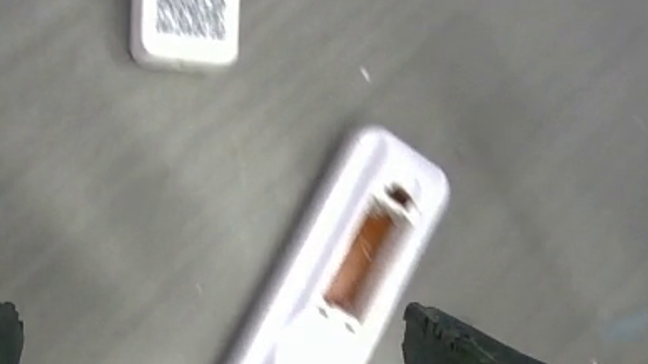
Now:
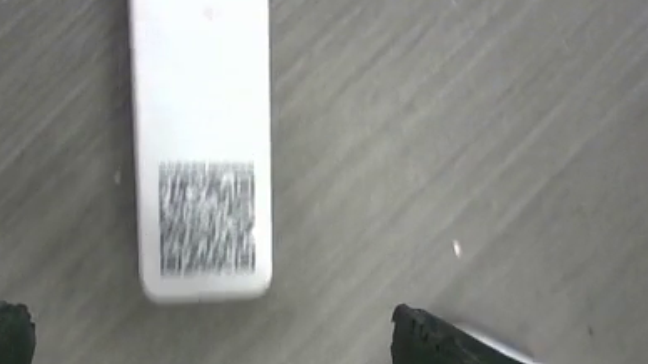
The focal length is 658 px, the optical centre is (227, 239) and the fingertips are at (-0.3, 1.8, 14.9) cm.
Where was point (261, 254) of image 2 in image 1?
[230, 32]
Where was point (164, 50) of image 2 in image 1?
out of view
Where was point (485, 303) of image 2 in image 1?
[388, 118]
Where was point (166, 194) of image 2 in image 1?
out of view
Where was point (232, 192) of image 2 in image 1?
out of view
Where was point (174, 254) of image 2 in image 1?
[166, 18]
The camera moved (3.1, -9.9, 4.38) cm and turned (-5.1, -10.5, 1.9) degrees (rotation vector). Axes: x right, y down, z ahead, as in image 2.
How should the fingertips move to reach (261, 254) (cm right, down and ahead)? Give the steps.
In image 1: (230, 32)
Lens distortion: small
Without the rotation = (230, 32) rotated by (5.1, 10.5, -1.9) degrees = (346, -41)
Parallax in y = -41 − 254 = -295 px
Pixels from centre = -41 − 239 = -280 px
Depth = (focal length × move down − pixels from centre × move ahead) ÷ parallax = (658 × (-9.9) − (-280) × 4.38) ÷ (-295) = (-6514.2 − (-1226.4)) ÷ (-295) = -5287.8 ÷ (-295) = 17.9 cm
Right of the camera = (x − centre x) × depth ÷ focal length = (261 − 227) × 17.9 ÷ 658 = 0.9 cm
Down from the camera = (y − centre y) × depth ÷ focal length = (254 − 239) × 17.9 ÷ 658 = 0.4 cm
Offset = (right, down, depth) − fingertips = (0.9, 0.4, 17.9) − (-0.3, 1.8, 14.9) = (1.2, -1.4, 3.0) cm
Would closing now pinch that exact spot? no
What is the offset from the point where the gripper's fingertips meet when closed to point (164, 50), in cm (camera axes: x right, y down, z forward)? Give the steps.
In image 1: out of view, so can't triangulate
Depth by eye ≈ 16.6 cm
Right of the camera = (x − centre x) × depth ÷ focal length = (164 − 227) × 16.6 ÷ 658 = -1.6 cm
Down from the camera = (y − centre y) × depth ÷ focal length = (50 − 239) × 16.6 ÷ 658 = -4.8 cm
Offset = (right, down, depth) − fingertips = (-1.6, -4.8, 16.6) − (-0.3, 1.8, 14.9) = (-1.3, -6.6, 1.7) cm
Would closing now pinch that exact spot? no
